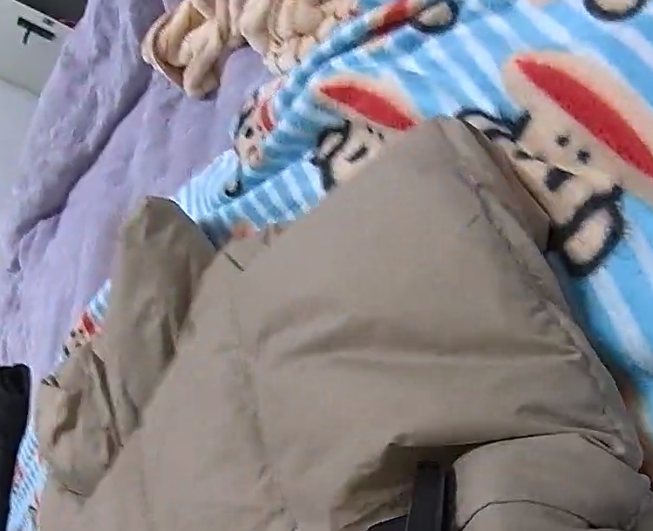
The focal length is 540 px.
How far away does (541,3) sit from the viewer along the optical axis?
0.183 m

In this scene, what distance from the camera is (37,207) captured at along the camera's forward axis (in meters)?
0.899

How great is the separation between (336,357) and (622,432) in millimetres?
82

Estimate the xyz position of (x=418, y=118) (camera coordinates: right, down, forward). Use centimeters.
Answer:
(3.5, -6.0, 20.9)

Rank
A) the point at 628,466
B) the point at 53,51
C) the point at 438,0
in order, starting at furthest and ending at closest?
the point at 53,51
the point at 438,0
the point at 628,466

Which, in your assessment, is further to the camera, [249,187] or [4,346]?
[4,346]

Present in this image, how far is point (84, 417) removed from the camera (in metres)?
0.333

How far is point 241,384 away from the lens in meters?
0.194

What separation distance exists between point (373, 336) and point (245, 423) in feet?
0.220

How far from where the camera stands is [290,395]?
6.38 inches

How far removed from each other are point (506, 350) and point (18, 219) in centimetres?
103.4

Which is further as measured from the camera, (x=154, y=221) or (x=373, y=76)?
(x=154, y=221)

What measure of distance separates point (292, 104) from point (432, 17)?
0.099 m

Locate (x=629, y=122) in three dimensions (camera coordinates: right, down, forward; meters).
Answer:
(0.083, -0.044, 0.132)

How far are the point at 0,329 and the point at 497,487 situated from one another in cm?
108.5

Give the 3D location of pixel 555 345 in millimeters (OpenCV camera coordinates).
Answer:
(53, 18, 115)

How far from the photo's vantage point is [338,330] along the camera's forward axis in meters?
0.154

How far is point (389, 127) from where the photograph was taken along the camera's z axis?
0.756 feet

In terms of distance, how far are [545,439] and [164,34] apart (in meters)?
0.514

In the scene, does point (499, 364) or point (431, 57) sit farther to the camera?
point (431, 57)

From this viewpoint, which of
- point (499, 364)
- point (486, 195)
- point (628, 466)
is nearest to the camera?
point (628, 466)

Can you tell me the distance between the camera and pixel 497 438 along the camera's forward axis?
0.370 feet

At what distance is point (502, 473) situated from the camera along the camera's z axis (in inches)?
3.89
